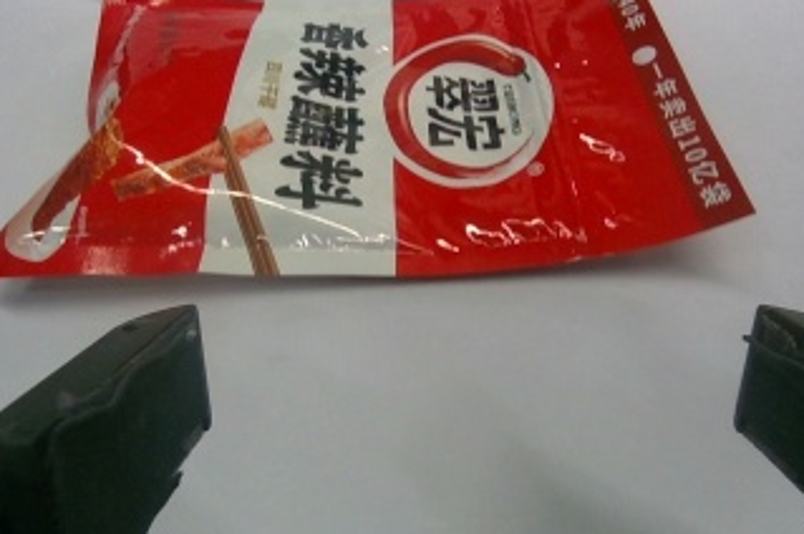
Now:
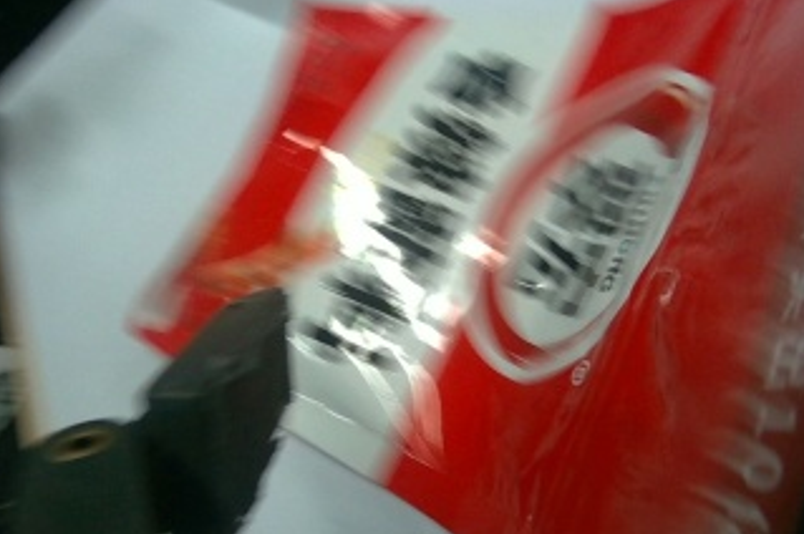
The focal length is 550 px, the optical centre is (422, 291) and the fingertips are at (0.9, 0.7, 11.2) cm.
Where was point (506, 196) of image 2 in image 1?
[394, 98]
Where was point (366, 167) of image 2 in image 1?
[269, 89]
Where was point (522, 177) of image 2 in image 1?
[400, 88]
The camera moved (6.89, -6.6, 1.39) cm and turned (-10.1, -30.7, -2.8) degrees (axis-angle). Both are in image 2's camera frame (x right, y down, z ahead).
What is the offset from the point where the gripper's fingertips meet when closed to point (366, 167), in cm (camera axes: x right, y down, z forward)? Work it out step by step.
Same point in image 1: (269, 89)
Lens distortion: small
Corrected for the turn = (269, 89) rotated by (10.1, 30.7, 2.8) degrees = (585, -33)
Disparity in x = 585 − 366 = 219 px
Pixels from centre = 585 − 422 = 163 px
Depth = (focal length × move right − pixels from centre × move ahead) ÷ disparity = (550 × 6.89 − 163 × 1.39) ÷ 219 = (3789.5 − 226.57) ÷ 219 = 3562.93 ÷ 219 = 16.3 cm
Right of the camera = (x − centre x) × depth ÷ focal length = (366 − 422) × 16.3 ÷ 550 = -1.7 cm
Down from the camera = (y − centre y) × depth ÷ focal length = (167 − 291) × 16.3 ÷ 550 = -3.7 cm
From the fingertips = (right, down, depth) − fingertips = (-1.7, -3.7, 16.3) − (0.9, 0.7, 11.2) = (-2.6, -4.4, 5.1) cm
Between the fingers? no
